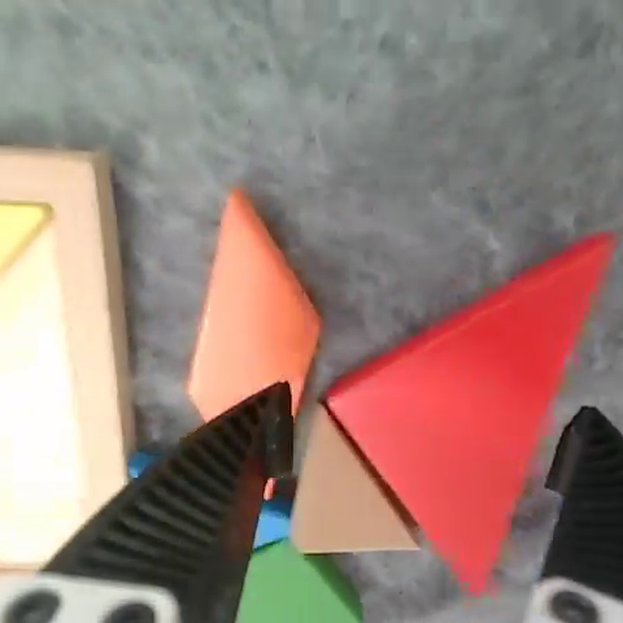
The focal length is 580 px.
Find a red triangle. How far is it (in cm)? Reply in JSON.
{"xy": [469, 383], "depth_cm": 13.5}
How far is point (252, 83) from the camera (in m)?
0.124
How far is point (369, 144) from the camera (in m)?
0.127
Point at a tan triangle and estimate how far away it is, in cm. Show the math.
Pixel: (345, 501)
Edge pixels: (291, 532), (373, 473)
Apparent size = sqrt((373 - 291)^2 + (532 - 473)^2) = 101 px
Actual size: about 2.6 cm
Distance from the camera = focal length * actual size / apparent size = 580 * 2.6 / 101 = 14.9 cm
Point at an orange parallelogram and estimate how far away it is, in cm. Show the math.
Pixel: (251, 326)
Edge pixels: (205, 301), (319, 325)
Apparent size = sqrt((319 - 205)^2 + (325 - 301)^2) = 116 px
Actual size: about 2.6 cm
Distance from the camera = focal length * actual size / apparent size = 580 * 2.6 / 116 = 13.0 cm
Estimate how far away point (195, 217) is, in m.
0.133
